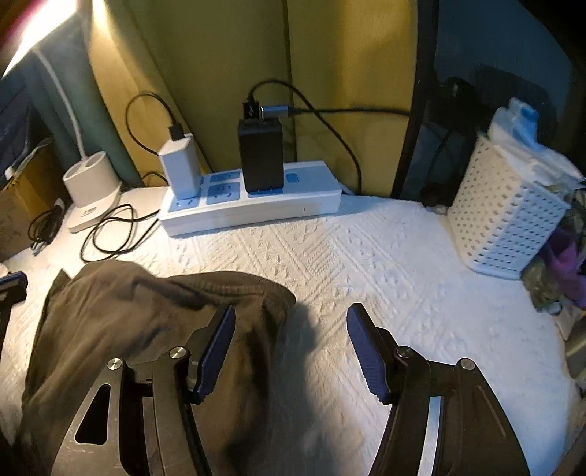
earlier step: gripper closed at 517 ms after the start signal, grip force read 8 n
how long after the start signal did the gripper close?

it closed 517 ms after the start signal.

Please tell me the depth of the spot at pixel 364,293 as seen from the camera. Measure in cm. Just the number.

17

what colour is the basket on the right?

white

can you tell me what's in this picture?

a robot gripper's dark fingers reach over a pale tabletop with a crumpled brown cloth, a power strip with plugs in it, a lamp base and a basket of fabric.

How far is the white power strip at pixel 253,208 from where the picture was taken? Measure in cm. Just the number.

21

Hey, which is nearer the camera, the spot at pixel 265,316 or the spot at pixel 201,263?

spot at pixel 265,316

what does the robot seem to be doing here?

probably handling or folding the cloth

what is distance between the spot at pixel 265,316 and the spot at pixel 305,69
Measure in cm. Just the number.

21

